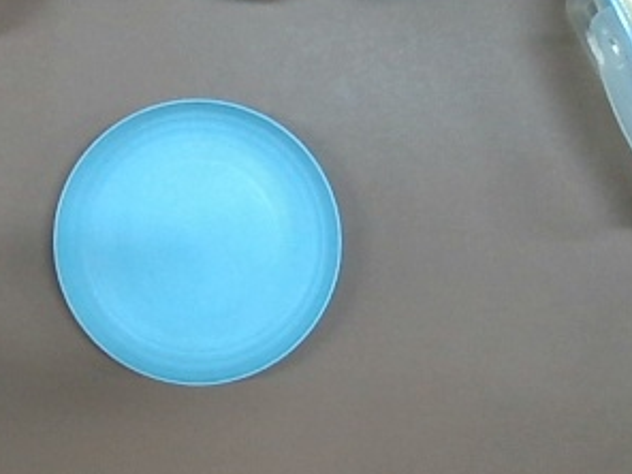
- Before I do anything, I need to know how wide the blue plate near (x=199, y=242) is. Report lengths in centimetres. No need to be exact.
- I'd estimate 20 cm.
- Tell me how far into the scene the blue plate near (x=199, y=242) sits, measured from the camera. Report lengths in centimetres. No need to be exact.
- It's 59 cm away.
